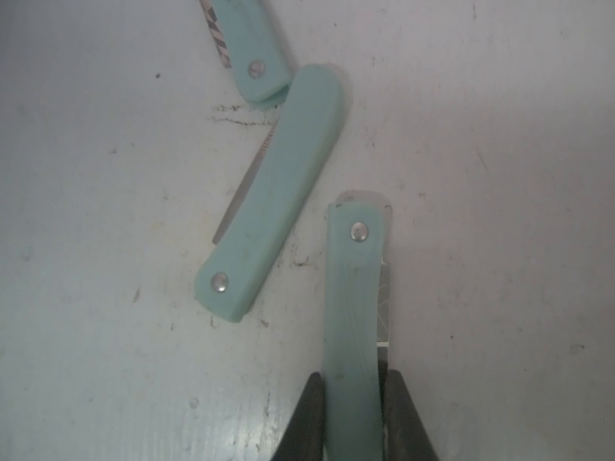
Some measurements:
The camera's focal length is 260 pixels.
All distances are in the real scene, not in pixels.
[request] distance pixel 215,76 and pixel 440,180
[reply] 102 millimeters.
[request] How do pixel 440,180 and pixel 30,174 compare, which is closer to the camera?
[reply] Pixel 440,180.
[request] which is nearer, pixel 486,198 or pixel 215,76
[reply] Pixel 486,198.
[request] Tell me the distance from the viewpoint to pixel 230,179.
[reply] 109 millimeters.
